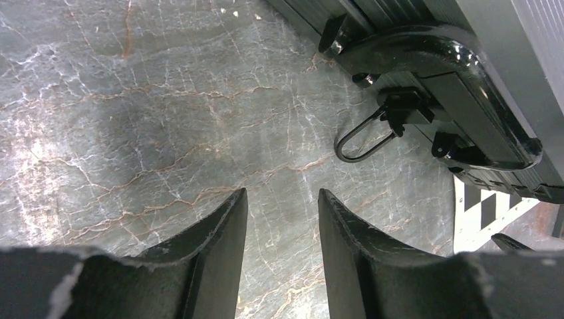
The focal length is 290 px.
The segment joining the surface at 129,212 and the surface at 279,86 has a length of 0.11 m.
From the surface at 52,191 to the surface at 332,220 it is 0.12 m.
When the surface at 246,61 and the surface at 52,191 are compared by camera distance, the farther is the surface at 246,61.
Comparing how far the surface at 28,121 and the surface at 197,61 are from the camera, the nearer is the surface at 28,121.
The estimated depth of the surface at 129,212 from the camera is 0.14 m.
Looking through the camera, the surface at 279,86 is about 0.18 m away.
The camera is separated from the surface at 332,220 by 0.10 m.
